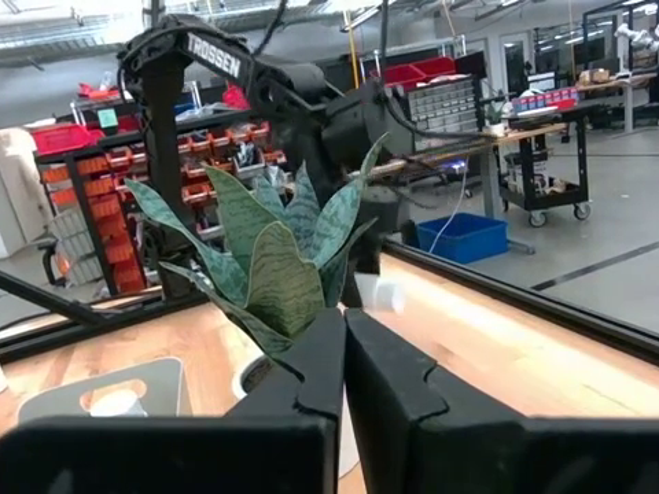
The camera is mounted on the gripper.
> Checking: how far is the surface at (521, 395) from my camera right now?
(1) 0.55 meters (2) 0.79 meters (3) 0.38 meters (4) 0.27 meters
3
> Who's closer to the camera, the surface at (463, 243) or the surface at (54, 188)?
(1) the surface at (54, 188) (2) the surface at (463, 243)
1
> Looking at this photo, would you say the surface at (588, 25) is nearer to the camera than the surface at (214, 218)?
(1) No (2) Yes
1
> How far apart are the surface at (521, 395) and the surface at (588, 25) in real space, point to point?
(1) 3.73 meters (2) 2.59 meters (3) 5.36 meters
3
> Compute the depth of the surface at (83, 283) in camera coordinates.
(1) 0.95 meters (2) 2.56 meters (3) 1.56 meters (4) 0.58 meters
2
> How far is the surface at (92, 151) from me, looking through this camera?
(1) 2.22 meters (2) 7.02 meters (3) 3.95 meters
1
